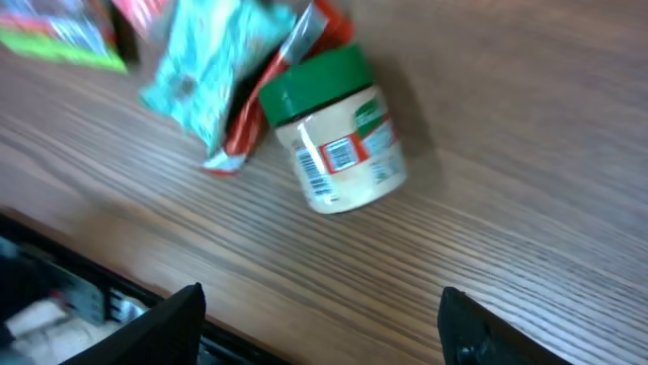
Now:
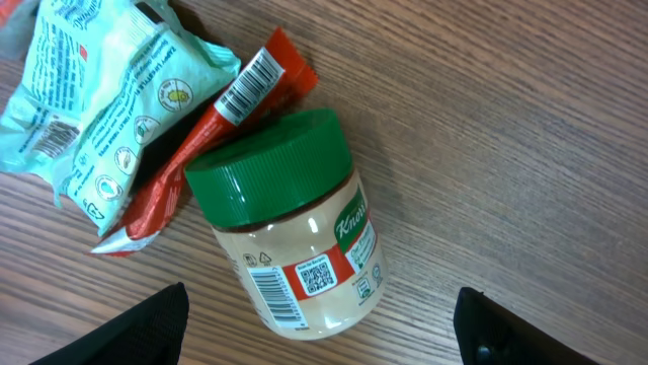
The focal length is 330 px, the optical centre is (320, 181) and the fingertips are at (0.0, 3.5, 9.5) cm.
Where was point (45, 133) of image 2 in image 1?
[179, 85]
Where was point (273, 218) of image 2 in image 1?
[310, 109]
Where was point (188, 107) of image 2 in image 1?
[262, 53]
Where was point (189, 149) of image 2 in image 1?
[263, 84]
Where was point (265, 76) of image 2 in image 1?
[312, 27]
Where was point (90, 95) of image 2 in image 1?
[204, 51]
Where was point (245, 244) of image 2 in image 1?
[293, 132]
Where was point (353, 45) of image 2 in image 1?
out of view
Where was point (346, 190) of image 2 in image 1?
[365, 95]
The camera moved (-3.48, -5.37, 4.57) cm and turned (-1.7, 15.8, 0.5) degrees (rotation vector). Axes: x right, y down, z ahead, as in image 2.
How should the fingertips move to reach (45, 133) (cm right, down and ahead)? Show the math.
Match in image 1: (179, 85)
Lens distortion: small
Corrected for the turn = (179, 85) rotated by (1.7, -15.8, -0.5) degrees = (50, 57)
Shift in y = 57 - 133 = -76 px
Pixels from centre = 57 - 181 = -124 px
Depth = (focal length · move down - pixels from centre · move ahead) / shift = (330 · (-5.37) - (-124) · 4.57) / (-76) = (-1772.1 - (-566.68)) / (-76) = -1205.42 / (-76) = 15.9 cm
Right of the camera ≈ -13.5 cm
Down from the camera ≈ -2.4 cm
From the fingertips = (right, down, depth) - fingertips = (-13.5, -2.4, 15.9) - (0.0, 3.5, 9.5) = (-13.5, -5.9, 6.4) cm
Would the fingertips close on that exact spot? no
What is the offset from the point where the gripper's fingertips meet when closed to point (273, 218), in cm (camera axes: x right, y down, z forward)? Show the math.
Match in image 1: (310, 109)
Lens distortion: small
Corrected for the turn = (310, 109) rotated by (1.7, -15.8, -0.5) degrees = (215, 95)
Shift in y = 95 - 218 = -123 px
Pixels from centre = 95 - 181 = -86 px
Depth = (focal length · move down - pixels from centre · move ahead) / shift = (330 · (-5.37) - (-86) · 4.57) / (-123) = (-1772.1 - (-393.02)) / (-123) = -1379.08 / (-123) = 11.2 cm
Right of the camera = (x - centre x) · depth / focal length = (273 - 320) · 11.2 / 330 = -1.6 cm
Down from the camera = (y - centre y) · depth / focal length = (218 - 181) · 11.2 / 330 = 1.3 cm
From the fingertips = (right, down, depth) - fingertips = (-1.6, 1.3, 11.2) - (0.0, 3.5, 9.5) = (-1.6, -2.2, 1.7) cm
Would the fingertips close on that exact spot? no
